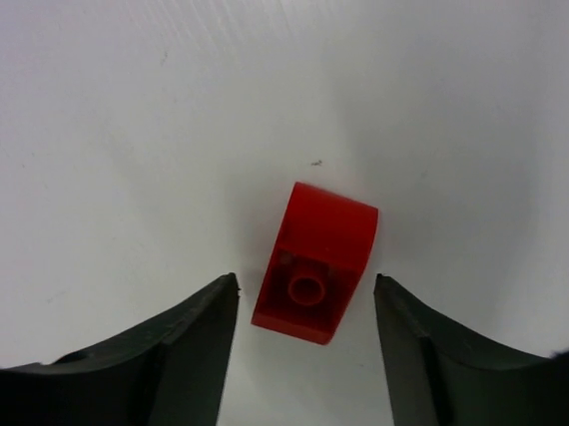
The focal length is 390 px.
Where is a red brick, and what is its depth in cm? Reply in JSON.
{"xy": [317, 262], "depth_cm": 14.0}
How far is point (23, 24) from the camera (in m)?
0.12
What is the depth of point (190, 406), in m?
0.10
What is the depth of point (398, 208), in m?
0.14
